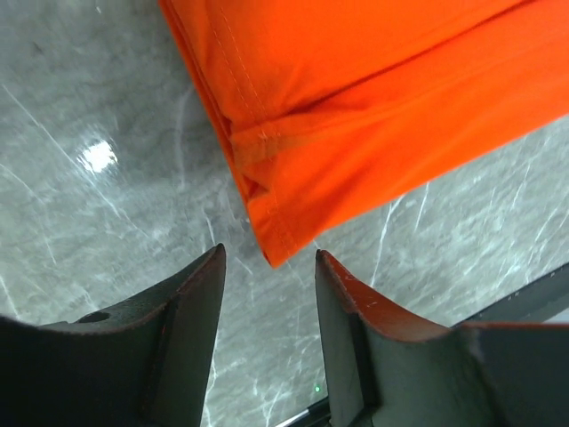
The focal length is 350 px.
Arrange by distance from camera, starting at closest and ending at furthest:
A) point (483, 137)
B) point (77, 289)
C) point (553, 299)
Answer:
1. point (77, 289)
2. point (483, 137)
3. point (553, 299)

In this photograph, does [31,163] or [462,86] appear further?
[462,86]

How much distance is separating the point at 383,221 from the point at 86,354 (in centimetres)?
22.5

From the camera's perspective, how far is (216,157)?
0.175 m

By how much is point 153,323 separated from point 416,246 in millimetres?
250

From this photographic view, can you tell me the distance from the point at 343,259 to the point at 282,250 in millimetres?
67

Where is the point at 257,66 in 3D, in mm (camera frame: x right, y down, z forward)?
(-11, -64, 148)

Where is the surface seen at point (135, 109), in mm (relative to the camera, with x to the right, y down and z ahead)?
(-64, -46, 149)

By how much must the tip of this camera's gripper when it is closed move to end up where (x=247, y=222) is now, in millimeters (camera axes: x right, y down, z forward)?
(-15, -14, 56)

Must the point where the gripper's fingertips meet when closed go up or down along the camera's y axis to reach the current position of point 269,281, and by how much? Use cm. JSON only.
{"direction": "down", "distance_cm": 2.8}

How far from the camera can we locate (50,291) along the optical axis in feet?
0.599

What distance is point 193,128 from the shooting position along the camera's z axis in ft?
0.535

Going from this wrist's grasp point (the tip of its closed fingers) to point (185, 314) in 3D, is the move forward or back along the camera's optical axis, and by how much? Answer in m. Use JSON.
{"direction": "back", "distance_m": 0.059}

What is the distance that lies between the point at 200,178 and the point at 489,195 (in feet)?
0.760

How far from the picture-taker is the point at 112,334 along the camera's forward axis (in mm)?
54

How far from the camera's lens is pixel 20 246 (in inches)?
6.44

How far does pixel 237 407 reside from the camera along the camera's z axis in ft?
1.051

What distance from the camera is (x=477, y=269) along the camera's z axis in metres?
0.341

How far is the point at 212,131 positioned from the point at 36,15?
7.6cm

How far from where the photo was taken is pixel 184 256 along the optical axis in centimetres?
20.2

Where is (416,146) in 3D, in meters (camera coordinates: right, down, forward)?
(0.083, -0.043, 0.215)

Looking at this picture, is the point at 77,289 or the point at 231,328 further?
the point at 231,328

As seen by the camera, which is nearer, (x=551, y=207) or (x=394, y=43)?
(x=394, y=43)

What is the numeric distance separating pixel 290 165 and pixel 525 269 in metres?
0.342

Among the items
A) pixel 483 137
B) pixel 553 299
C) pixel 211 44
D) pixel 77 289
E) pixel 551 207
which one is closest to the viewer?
pixel 211 44

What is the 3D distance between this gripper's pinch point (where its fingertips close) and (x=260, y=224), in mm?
48

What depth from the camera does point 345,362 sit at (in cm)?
7.7
